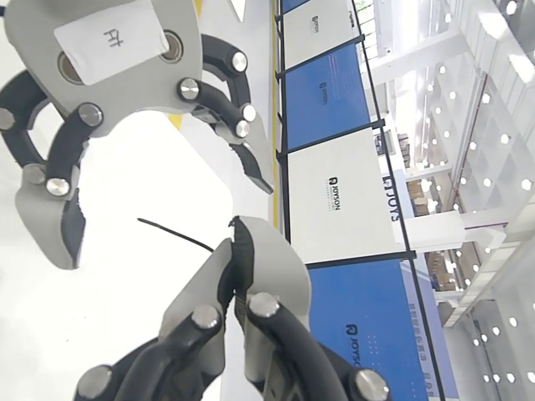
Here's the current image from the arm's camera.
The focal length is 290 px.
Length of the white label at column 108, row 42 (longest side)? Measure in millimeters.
40 mm
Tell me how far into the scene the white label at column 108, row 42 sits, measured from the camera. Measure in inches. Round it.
4 in
